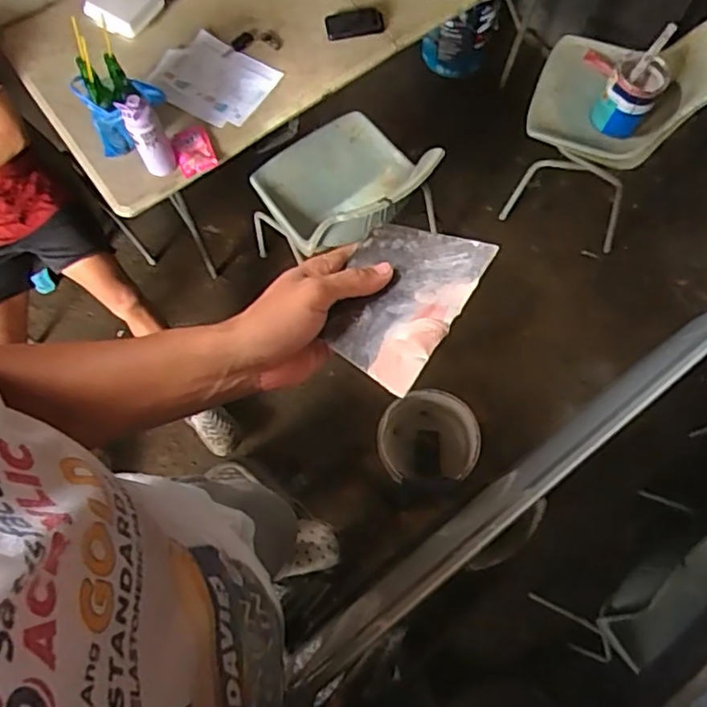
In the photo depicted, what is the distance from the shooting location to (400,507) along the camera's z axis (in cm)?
205.4

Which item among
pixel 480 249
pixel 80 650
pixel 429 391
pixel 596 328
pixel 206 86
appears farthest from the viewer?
pixel 596 328

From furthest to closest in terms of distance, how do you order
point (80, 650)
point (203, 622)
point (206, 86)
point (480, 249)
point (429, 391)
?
1. point (429, 391)
2. point (206, 86)
3. point (480, 249)
4. point (203, 622)
5. point (80, 650)

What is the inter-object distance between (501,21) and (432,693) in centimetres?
224.2

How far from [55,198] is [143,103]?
0.54m

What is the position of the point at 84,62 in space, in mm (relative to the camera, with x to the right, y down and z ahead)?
(-621, -673, 1457)

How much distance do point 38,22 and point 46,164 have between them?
1.247 ft

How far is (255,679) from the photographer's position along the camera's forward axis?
45.3cm

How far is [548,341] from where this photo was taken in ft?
7.58

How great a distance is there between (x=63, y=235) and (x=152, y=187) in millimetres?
381

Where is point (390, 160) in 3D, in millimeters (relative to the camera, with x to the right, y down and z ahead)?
(118, -612, 1996)

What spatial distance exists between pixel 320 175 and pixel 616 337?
3.864 ft

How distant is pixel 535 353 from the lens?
230.9 centimetres

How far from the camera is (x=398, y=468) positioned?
1.97 meters

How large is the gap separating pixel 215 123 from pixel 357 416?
1.08m

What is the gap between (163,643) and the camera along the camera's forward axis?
1.171 feet

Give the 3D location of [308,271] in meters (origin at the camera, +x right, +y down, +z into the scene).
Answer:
(-0.033, -0.060, 0.463)

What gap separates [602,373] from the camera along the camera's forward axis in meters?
2.18

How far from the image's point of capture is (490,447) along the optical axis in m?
2.19

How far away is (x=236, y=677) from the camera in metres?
0.42

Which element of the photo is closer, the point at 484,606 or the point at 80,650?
the point at 80,650

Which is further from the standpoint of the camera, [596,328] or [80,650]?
[596,328]
